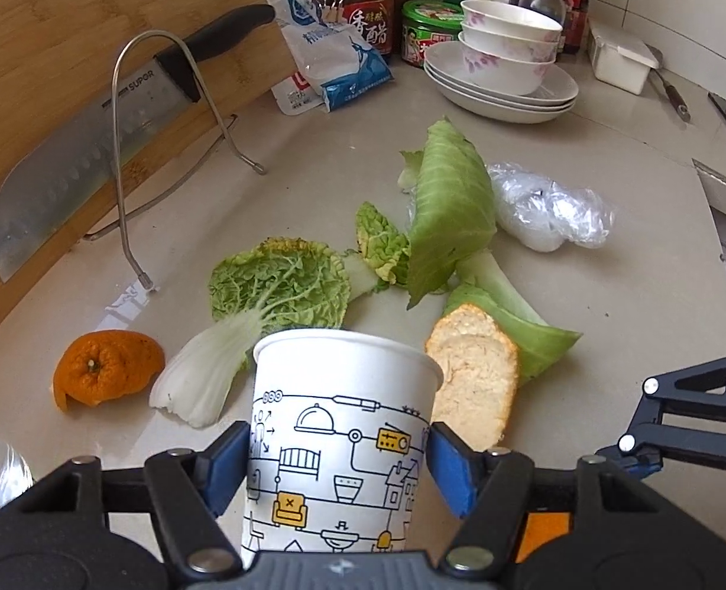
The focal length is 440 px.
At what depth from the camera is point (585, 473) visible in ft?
0.271

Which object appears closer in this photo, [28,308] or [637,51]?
[28,308]

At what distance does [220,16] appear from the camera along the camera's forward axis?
283mm

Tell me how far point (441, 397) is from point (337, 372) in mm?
118

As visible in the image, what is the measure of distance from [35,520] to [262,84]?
1.234ft

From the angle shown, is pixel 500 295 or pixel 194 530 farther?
pixel 500 295

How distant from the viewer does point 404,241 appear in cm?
27.7

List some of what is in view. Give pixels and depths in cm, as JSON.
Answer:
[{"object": "bamboo cutting board", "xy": [21, 48], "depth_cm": 17.1}, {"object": "knife", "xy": [98, 148], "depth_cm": 22.6}, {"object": "white paper cup", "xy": [340, 450], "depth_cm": 11.4}, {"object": "salt bag", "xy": [329, 54], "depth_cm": 41.6}]

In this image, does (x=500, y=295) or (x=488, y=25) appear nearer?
(x=500, y=295)

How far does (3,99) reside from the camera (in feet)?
0.554

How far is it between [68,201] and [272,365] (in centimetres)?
18.8

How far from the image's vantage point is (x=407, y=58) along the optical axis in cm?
53.2

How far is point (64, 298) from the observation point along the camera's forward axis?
0.879 feet

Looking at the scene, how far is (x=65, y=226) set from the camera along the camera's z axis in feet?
0.711

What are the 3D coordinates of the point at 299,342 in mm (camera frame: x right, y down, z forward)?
(-18, 13, 124)

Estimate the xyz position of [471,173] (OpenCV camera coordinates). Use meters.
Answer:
(0.065, -0.074, 0.254)

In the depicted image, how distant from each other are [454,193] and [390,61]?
40.0 centimetres

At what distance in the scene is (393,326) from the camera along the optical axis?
26.2cm
